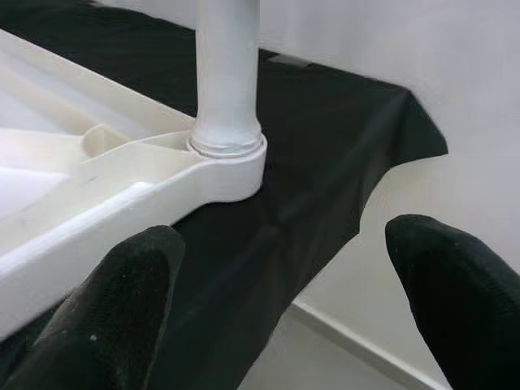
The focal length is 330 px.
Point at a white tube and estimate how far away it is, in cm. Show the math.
Position in the image: (228, 132)
Opposite edges: (197, 78), (257, 78)
Span in the image = 257 − 197 = 60 px
True span ≈ 3.6 cm
Depth = focal length × true span / span in the image = 330 × 3.6 / 60 = 19.8 cm
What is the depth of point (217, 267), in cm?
19.7
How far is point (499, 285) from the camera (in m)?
0.062
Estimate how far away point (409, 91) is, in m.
0.446
